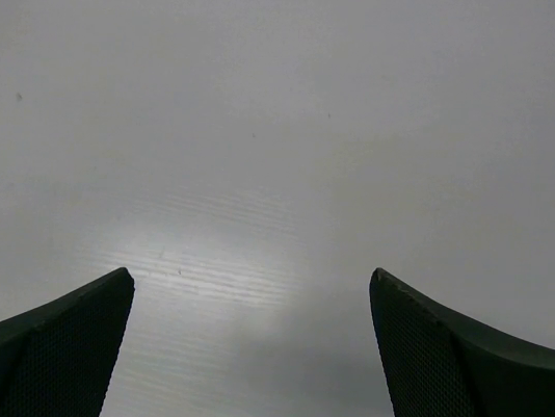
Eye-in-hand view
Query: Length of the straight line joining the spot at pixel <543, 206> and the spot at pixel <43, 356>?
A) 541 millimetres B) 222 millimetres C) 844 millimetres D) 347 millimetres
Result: D
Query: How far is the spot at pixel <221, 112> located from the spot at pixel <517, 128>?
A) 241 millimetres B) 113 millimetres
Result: A
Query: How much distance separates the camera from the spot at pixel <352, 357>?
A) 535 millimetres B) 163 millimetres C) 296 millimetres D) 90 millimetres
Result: C
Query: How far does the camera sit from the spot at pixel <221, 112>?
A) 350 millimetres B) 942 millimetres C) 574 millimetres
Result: A
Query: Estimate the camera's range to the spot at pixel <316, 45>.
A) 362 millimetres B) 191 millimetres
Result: A
